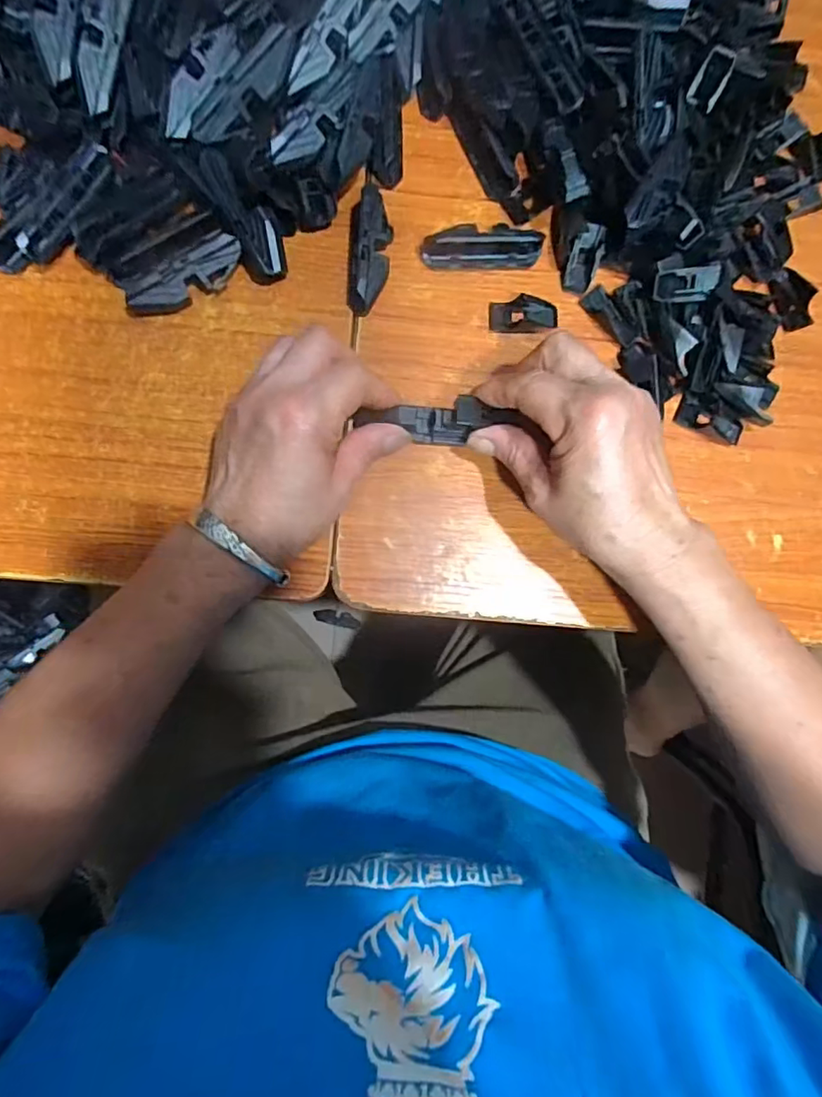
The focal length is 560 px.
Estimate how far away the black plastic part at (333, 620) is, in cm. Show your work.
Edges: (313, 613), (360, 622)
Real size ~ 7.9 cm
Size in pixels = sqrt((360 - 313)**2 + (622 - 613)**2) = 48 px
Depth = focal length * real size / size in pixels = 560 * 7.9 / 48 = 92.2 cm
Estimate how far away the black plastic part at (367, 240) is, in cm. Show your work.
Edges: (370, 180), (361, 317)
Real size ~ 8.3 cm
Size in pixels = sqrt((370 - 361)**2 + (317 - 180)**2) = 137 px
Depth = focal length * real size / size in pixels = 560 * 8.3 / 137 = 33.9 cm
